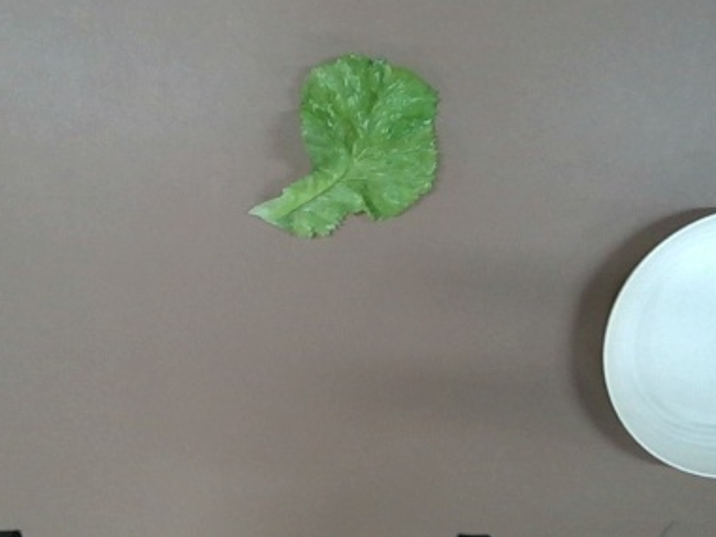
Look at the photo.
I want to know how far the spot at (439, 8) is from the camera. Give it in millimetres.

587 mm

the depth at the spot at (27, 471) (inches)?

24.3 in

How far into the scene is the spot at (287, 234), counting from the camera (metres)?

0.603 m

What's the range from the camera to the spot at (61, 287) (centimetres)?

59.6 cm

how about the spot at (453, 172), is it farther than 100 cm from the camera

no

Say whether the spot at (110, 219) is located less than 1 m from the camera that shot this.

yes

